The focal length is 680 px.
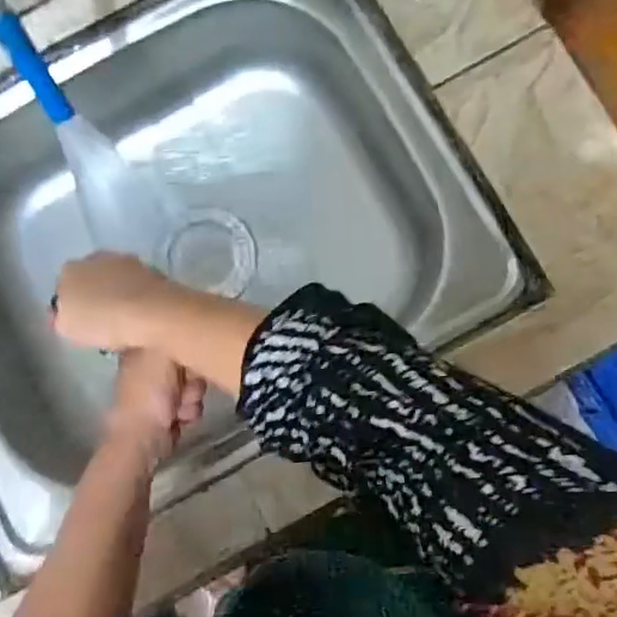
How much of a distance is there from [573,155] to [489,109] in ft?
0.255

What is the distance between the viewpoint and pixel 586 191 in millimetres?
544

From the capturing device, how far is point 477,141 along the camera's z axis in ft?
1.826

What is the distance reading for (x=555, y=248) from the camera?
53.9 cm

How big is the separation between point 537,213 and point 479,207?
4.7 cm

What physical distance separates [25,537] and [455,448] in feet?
1.355

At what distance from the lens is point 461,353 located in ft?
1.825

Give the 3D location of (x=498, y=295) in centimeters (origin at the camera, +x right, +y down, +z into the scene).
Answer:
(15.5, -1.2, 55.6)

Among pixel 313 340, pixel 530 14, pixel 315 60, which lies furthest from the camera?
pixel 315 60

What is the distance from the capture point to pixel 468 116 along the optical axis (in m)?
0.559

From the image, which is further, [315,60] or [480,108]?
[315,60]

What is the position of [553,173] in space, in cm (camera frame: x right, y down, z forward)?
(20.0, -11.1, 55.3)

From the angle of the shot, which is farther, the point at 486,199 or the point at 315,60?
the point at 315,60

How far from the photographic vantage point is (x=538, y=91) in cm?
55.9

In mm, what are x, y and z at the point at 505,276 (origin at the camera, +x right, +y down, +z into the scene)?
(161, -27, 556)

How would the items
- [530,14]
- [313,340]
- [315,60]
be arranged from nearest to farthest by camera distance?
1. [313,340]
2. [530,14]
3. [315,60]

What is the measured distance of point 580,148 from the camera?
1.809ft

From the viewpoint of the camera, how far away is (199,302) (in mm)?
532

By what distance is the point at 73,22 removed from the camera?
1.910 feet

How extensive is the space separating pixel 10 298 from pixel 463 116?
454mm

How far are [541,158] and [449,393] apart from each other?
0.312 meters

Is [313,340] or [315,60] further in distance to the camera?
[315,60]

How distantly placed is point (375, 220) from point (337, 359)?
344 mm
